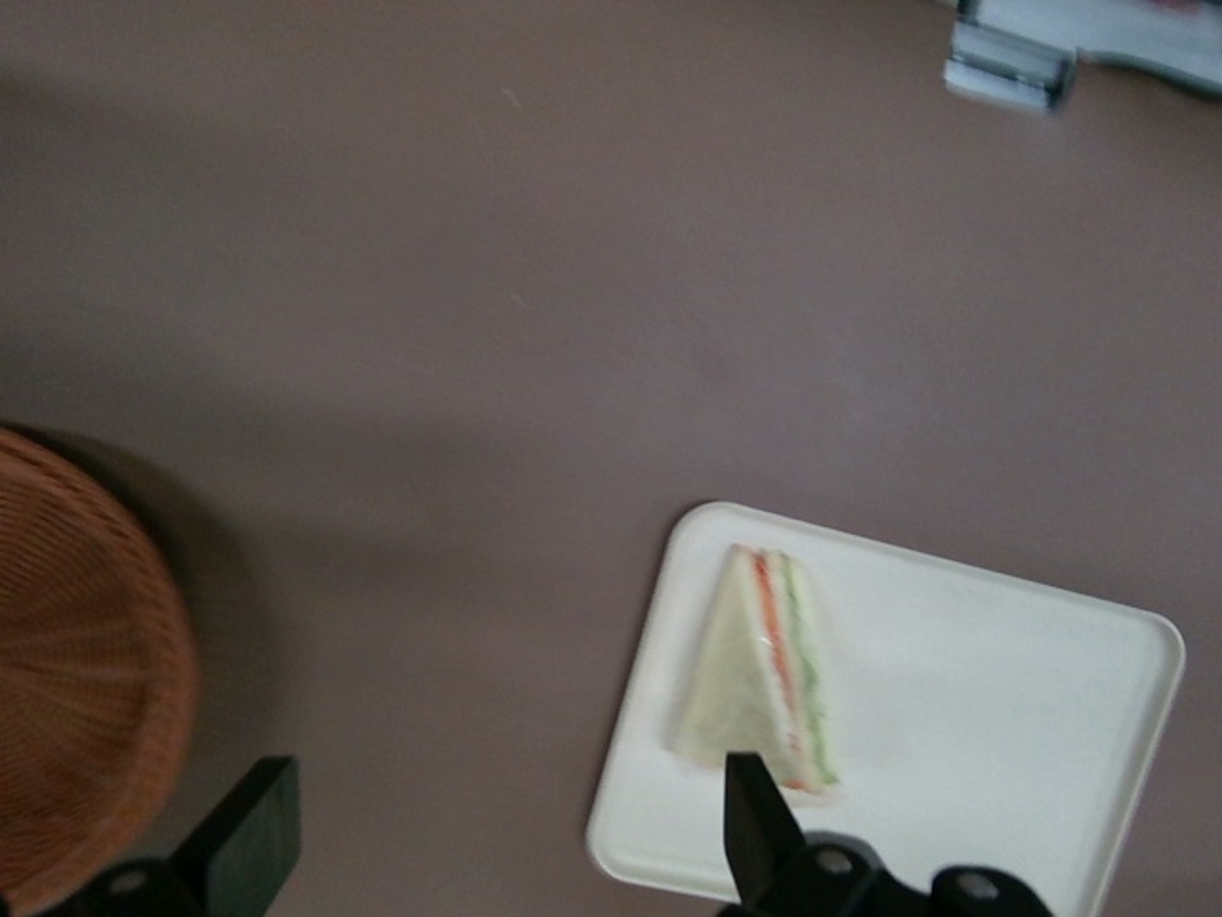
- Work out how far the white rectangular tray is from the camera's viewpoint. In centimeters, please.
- 50.8 centimeters
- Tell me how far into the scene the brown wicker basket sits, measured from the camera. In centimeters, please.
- 43.8 centimeters
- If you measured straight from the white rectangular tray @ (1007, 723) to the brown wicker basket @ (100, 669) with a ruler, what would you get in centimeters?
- 58.4 centimeters
